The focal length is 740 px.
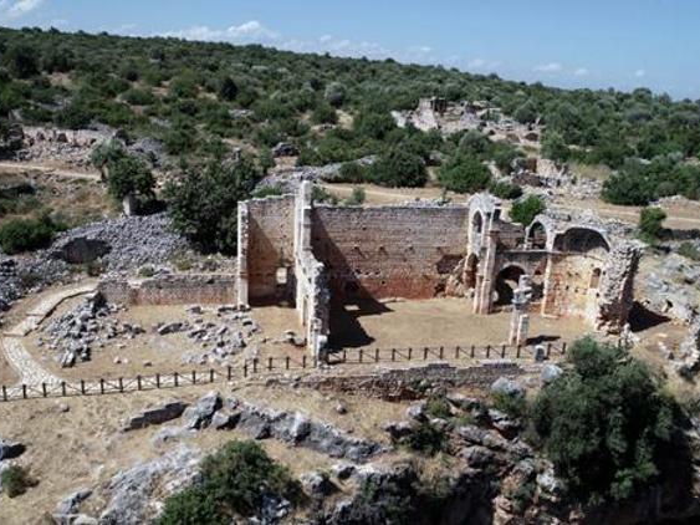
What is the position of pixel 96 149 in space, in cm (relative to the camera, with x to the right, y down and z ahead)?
(-1921, -853, 5474)

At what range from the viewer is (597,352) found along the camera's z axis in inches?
1049

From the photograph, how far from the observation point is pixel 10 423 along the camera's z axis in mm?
23532

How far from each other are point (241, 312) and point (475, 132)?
43075mm

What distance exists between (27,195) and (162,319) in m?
25.0

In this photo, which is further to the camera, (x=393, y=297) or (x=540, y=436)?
(x=393, y=297)

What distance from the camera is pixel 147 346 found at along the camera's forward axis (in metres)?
29.1

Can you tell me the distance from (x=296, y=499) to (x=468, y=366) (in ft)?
28.5

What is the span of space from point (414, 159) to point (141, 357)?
108 ft

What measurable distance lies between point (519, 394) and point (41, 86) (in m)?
66.7

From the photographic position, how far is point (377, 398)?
88.1 feet

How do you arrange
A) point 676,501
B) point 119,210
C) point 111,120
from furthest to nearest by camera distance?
point 111,120 → point 119,210 → point 676,501

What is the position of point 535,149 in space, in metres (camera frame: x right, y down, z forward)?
(17.24, -10.49, 69.62)

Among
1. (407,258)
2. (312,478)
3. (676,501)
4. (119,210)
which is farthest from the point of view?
(119,210)

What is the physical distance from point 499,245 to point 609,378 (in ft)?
32.0

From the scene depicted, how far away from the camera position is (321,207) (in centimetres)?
3345

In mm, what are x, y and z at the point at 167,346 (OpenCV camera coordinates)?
(-7331, 3369, 29140)

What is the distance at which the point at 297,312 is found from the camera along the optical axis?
32235 millimetres

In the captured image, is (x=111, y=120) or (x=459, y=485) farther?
(x=111, y=120)

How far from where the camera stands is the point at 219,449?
74.8 feet

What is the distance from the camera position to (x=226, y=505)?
2129 centimetres

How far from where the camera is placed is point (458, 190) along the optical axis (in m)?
53.8

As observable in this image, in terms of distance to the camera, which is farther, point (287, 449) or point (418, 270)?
point (418, 270)
